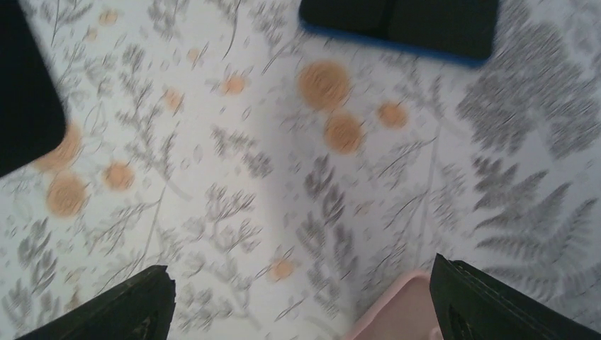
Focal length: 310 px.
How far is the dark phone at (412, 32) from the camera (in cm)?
23.0
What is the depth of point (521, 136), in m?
0.221
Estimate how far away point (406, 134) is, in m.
0.222
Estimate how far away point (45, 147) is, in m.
0.220
